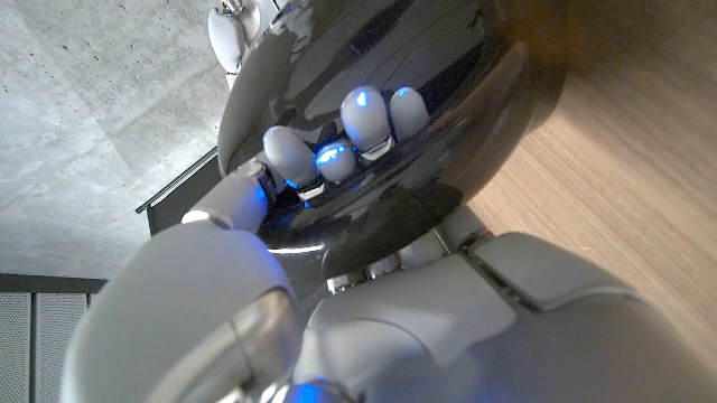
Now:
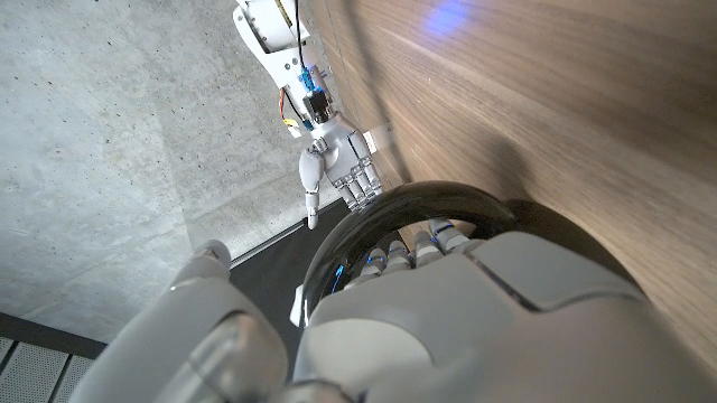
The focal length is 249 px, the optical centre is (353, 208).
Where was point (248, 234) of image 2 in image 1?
[191, 143]
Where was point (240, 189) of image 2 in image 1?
[164, 87]
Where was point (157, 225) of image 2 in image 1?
[71, 144]
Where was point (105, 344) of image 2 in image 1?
[70, 277]
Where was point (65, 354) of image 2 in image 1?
[26, 293]
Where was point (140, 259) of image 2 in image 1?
[68, 186]
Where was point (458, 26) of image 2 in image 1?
out of view
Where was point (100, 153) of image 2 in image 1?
out of view
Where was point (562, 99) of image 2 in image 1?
out of view
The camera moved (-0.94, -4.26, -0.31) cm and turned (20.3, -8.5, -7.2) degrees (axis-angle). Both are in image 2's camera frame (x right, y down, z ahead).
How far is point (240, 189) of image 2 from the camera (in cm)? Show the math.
Same point in image 1: (164, 87)
Lens distortion: small, but non-square pixels can throw off triangulation
Estimated depth ≈ 100.3 cm
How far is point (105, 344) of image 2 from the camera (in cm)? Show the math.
Same point in image 1: (70, 277)
Lens distortion: small, but non-square pixels can throw off triangulation
Estimated depth ≈ 127.3 cm
